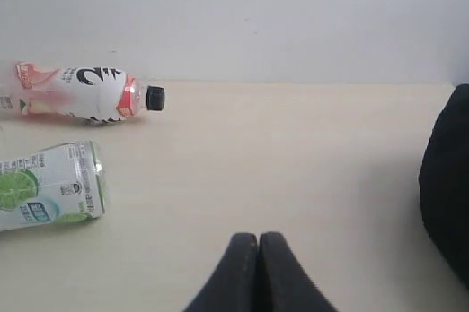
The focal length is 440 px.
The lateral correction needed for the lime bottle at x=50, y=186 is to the left.
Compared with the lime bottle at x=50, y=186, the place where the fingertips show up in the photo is lower.
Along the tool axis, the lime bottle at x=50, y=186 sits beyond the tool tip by 22cm.
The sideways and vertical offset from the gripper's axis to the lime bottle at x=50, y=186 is 16cm to the left and 8cm down.
